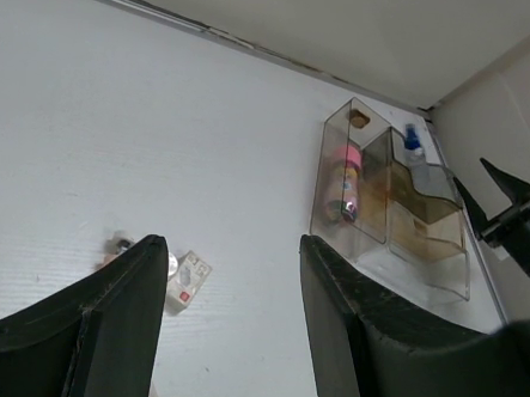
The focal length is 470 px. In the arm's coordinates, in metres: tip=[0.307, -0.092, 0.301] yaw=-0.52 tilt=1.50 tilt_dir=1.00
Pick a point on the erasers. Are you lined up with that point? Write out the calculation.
Erasers: at (186, 275)
Going straight down, the gripper lands at: (29, 395)
Offset right in the image ~ 0.115 m
Offset up in the image ~ 0.120 m
Image right, in the arm's axes = (cos(yaw), sin(yaw)) = (cos(-0.52), sin(-0.52)) = (0.868, -0.497)
Image up, in the arm's axes = (-sin(yaw), cos(yaw)) = (0.497, 0.868)
Move = offset right * image right + offset up * image up = 0.115 * (0.868, -0.497) + 0.120 * (0.497, 0.868) = (0.159, 0.047) m
New position = tip + move = (0.307, -0.092) + (0.159, 0.047) = (0.466, -0.045) m
Length of the move = sqrt(0.159**2 + 0.047**2) = 0.166 m
Lined up (within 0.02 m)? 0.166 >= 0.02, so no
